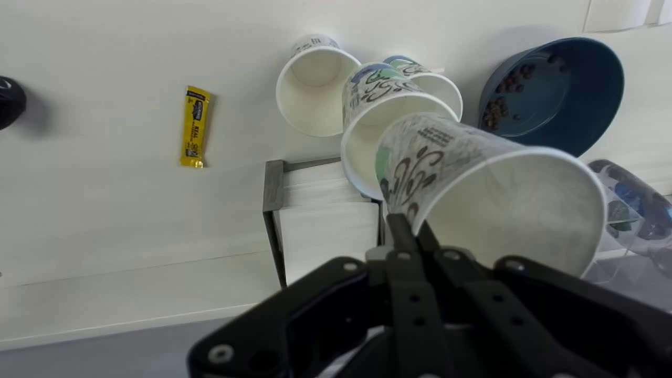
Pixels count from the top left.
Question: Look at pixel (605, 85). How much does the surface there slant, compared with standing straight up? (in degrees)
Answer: 22 degrees

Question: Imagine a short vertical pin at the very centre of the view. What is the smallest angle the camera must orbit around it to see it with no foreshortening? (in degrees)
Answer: 54 degrees

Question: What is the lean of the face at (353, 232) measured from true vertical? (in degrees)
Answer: 85 degrees

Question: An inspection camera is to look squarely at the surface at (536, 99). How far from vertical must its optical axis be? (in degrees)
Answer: 0 degrees

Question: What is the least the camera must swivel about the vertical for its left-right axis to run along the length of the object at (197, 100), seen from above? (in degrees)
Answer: 74 degrees

